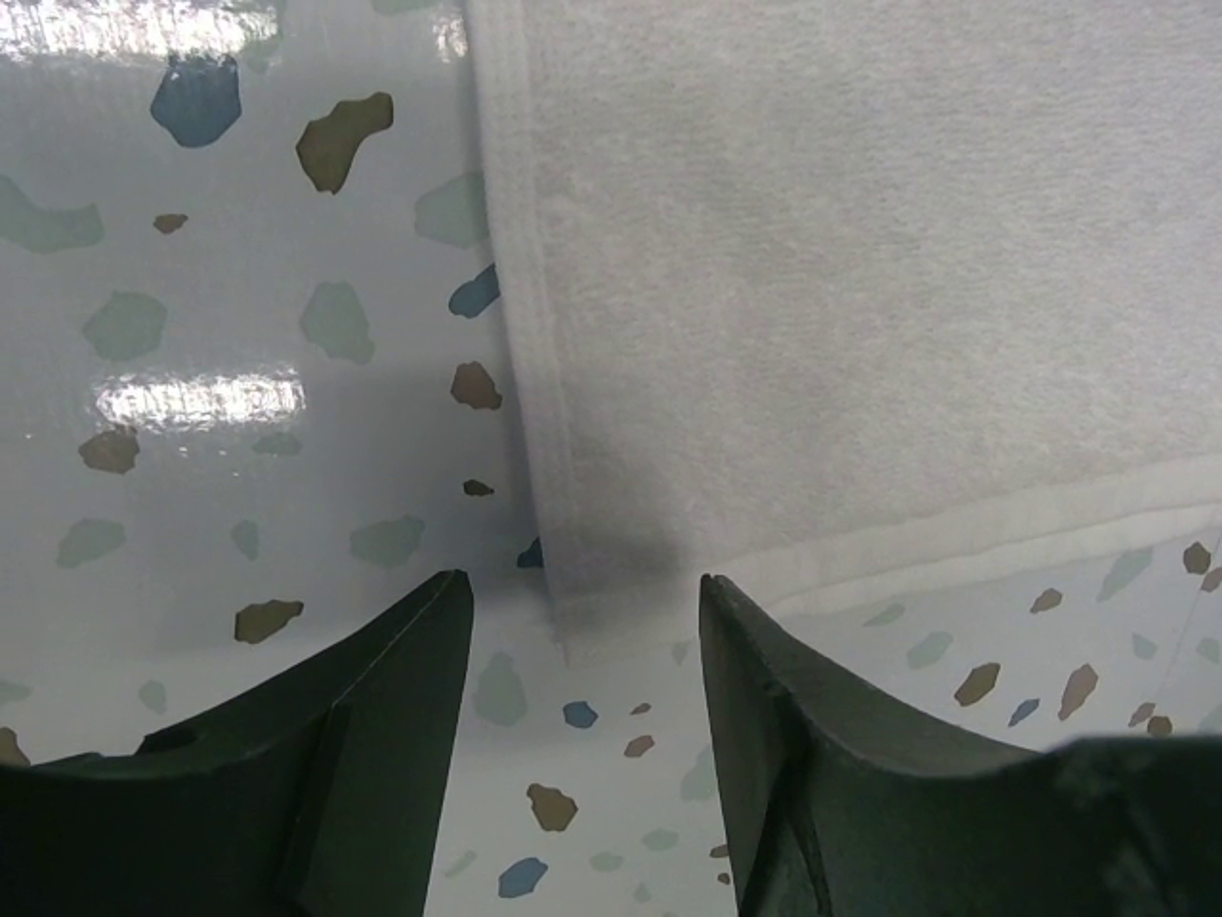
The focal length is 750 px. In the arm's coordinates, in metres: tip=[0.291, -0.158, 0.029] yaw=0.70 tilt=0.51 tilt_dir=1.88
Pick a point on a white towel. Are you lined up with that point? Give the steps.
White towel: pixel (863, 268)
Going straight down, the gripper lands at: (568, 545)
Gap right in the image ≈ 0.063 m
Gap up in the image ≈ 0.059 m
Image right, in the arm's axes = (cos(yaw), sin(yaw)) = (cos(0.70), sin(0.70)) = (0.765, 0.644)
Image up, in the arm's axes = (-sin(yaw), cos(yaw)) = (-0.644, 0.765)
Move = gap right * image right + gap up * image up = 0.063 * (0.765, 0.644) + 0.059 * (-0.644, 0.765) = (0.010, 0.086) m
New position = tip + move = (0.291, -0.158) + (0.010, 0.086) = (0.301, -0.072) m
Length of the move = sqrt(0.010^2 + 0.086^2) = 0.087 m
Lined up (within 0.02 m)? 0.087 >= 0.02, so no
